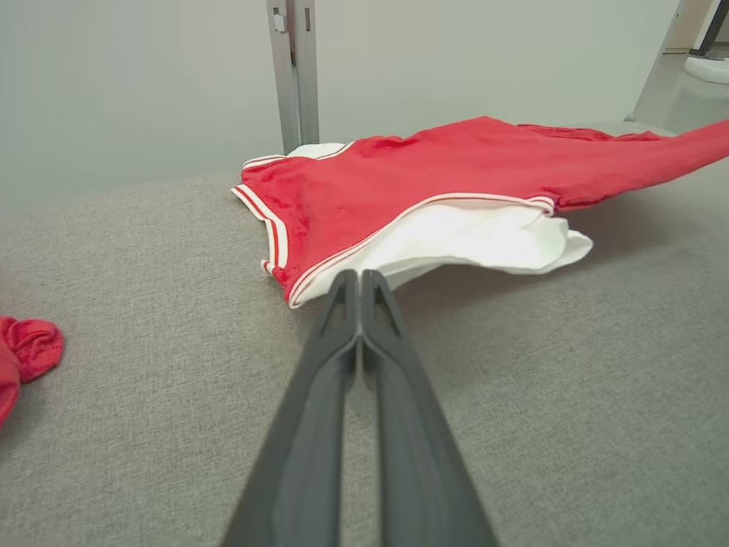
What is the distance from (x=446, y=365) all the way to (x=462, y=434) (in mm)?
41

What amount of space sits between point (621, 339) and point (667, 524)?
0.357ft

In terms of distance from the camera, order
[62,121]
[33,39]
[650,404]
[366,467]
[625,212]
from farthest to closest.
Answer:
[62,121] → [33,39] → [625,212] → [650,404] → [366,467]

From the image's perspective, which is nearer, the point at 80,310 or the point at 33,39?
the point at 80,310

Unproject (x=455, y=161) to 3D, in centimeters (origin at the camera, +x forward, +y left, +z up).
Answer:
(39.3, -9.6, 11.9)

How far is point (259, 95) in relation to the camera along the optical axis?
65.9cm

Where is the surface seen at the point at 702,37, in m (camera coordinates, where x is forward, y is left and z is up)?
(3.337, -3.152, 2.199)

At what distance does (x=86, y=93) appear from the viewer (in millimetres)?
552

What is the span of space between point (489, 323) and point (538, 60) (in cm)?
84.9

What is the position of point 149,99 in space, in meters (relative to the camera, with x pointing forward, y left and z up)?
(0.594, 0.362, 0.295)

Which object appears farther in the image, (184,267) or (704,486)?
(184,267)

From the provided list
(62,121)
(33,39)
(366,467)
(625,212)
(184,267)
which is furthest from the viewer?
(62,121)

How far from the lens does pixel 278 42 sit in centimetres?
62.0

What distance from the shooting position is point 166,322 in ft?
0.80

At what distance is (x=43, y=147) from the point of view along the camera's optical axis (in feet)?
1.87

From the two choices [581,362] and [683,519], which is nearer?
[683,519]

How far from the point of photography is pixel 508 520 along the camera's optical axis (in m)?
0.18

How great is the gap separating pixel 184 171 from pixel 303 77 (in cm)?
28.7

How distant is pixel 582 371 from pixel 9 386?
32.2 centimetres

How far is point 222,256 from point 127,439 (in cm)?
14.7

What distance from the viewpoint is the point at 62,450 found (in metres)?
0.18

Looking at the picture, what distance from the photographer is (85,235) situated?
319mm

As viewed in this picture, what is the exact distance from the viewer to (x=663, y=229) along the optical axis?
34.9 cm
